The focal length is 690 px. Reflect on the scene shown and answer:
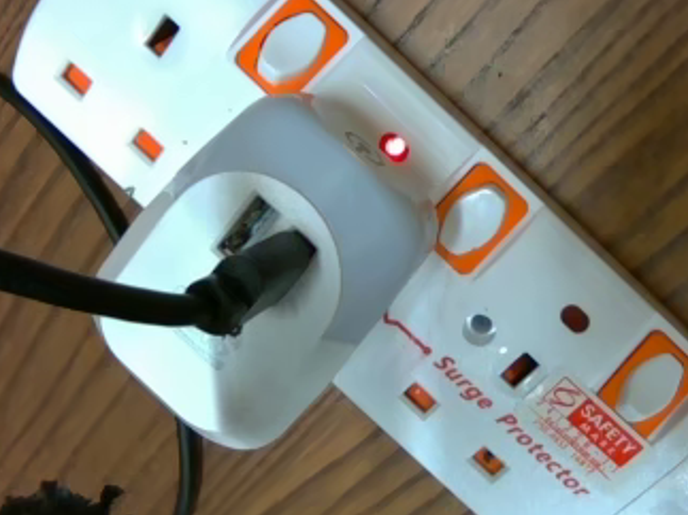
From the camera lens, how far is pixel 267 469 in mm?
209

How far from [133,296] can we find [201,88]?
0.079 m

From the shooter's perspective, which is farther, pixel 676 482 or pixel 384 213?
pixel 676 482

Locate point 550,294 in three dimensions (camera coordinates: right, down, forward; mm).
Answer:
(45, 8, 147)

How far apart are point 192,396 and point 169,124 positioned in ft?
0.207

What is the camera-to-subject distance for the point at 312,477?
20.5 cm

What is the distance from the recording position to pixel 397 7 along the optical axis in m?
0.167

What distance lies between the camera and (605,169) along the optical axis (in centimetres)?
16.0

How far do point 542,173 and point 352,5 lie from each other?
62mm

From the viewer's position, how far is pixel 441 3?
164 millimetres

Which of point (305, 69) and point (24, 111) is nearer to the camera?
point (305, 69)

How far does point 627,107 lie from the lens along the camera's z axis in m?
0.156

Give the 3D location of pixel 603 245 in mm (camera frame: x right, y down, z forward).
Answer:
(64, -3, 164)

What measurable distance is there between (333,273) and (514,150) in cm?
6.8

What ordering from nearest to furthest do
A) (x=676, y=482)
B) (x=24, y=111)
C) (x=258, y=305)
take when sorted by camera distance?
(x=258, y=305) < (x=676, y=482) < (x=24, y=111)

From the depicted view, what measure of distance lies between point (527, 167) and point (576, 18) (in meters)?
0.036

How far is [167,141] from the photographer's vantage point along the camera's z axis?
16.5 cm

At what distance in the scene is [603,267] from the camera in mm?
147

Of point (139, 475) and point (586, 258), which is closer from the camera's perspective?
point (586, 258)

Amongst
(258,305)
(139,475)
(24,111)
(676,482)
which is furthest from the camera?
(139,475)

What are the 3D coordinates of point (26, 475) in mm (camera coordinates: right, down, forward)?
(-101, 71, 236)

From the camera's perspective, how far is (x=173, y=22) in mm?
158

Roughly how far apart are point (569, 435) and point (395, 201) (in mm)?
70
